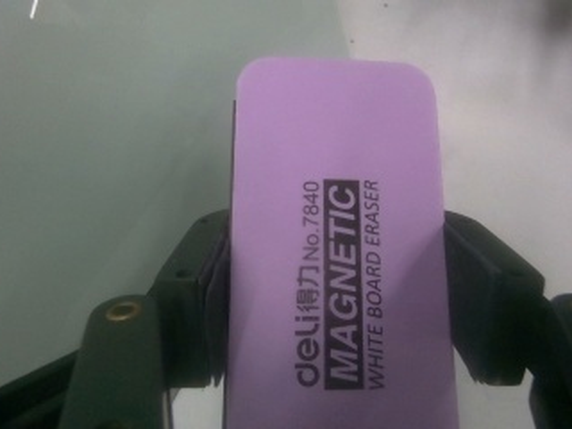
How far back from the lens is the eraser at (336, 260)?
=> 76mm.
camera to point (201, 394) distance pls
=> 140mm.
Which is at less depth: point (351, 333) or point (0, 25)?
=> Point (351, 333).
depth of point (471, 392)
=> 142mm.
